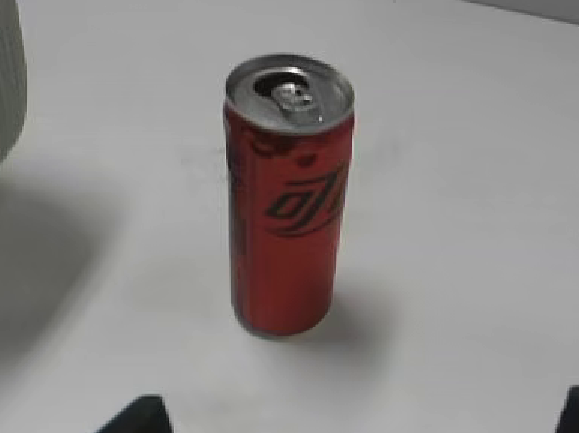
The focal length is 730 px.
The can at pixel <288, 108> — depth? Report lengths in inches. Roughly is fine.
12 inches
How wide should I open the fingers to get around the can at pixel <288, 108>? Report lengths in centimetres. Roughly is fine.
5 centimetres
